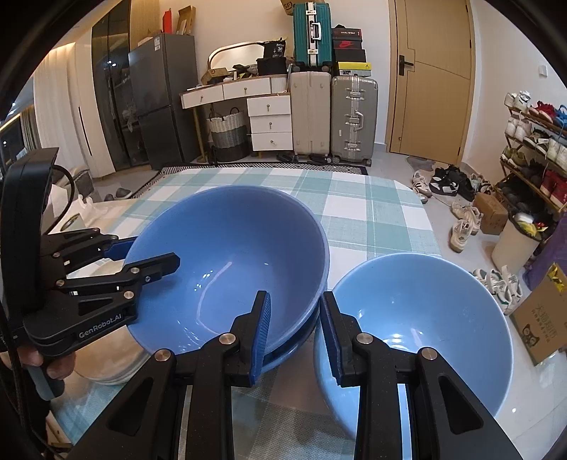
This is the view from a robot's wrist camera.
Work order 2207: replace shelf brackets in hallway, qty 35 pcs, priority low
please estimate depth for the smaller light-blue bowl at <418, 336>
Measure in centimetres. 20.4
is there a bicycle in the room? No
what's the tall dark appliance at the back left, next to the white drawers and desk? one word Fridge
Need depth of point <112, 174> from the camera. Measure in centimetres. 246.2
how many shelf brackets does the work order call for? The work order calls for 35 pcs.
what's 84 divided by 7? 84 divided by 7 is 12.
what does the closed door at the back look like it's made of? Wood
